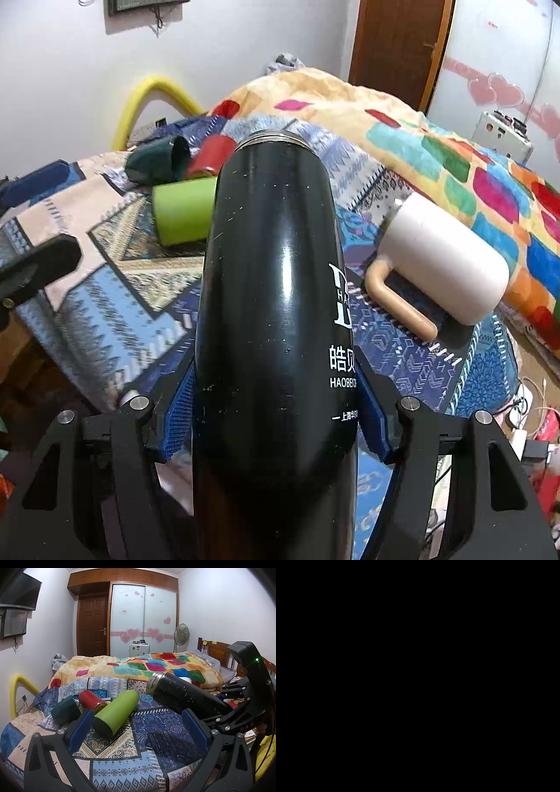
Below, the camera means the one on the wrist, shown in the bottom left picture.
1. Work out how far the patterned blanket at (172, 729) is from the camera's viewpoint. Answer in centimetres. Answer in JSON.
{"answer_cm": 25}
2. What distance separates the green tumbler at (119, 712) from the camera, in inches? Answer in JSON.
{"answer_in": 10}
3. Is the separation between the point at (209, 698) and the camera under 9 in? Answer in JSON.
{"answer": true}
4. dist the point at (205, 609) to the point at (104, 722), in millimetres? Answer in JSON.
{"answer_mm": 1996}
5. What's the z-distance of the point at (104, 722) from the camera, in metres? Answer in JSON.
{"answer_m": 0.20}
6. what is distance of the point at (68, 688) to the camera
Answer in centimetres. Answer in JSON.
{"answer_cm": 54}
